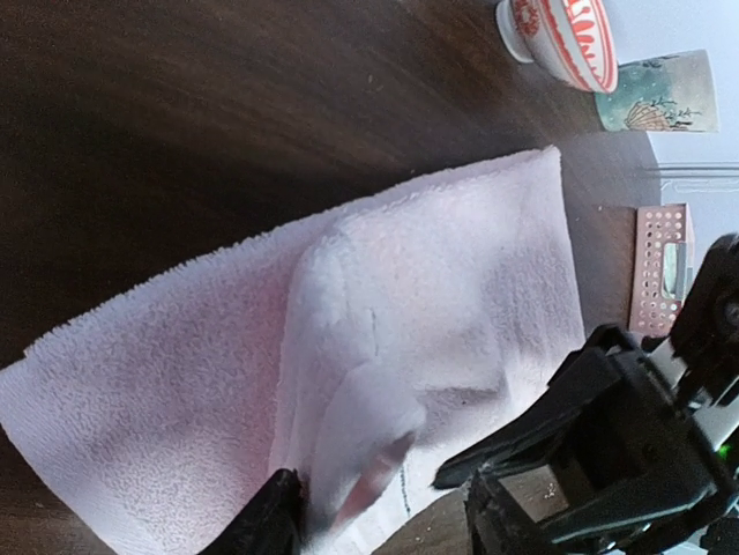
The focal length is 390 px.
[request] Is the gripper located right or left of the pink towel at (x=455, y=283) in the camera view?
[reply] left
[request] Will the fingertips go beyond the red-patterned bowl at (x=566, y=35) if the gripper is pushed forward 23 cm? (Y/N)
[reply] Y
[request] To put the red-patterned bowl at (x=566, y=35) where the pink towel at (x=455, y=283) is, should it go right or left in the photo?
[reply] left
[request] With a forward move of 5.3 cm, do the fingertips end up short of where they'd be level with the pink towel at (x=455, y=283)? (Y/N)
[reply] Y
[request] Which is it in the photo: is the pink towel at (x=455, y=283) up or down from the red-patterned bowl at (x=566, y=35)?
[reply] down
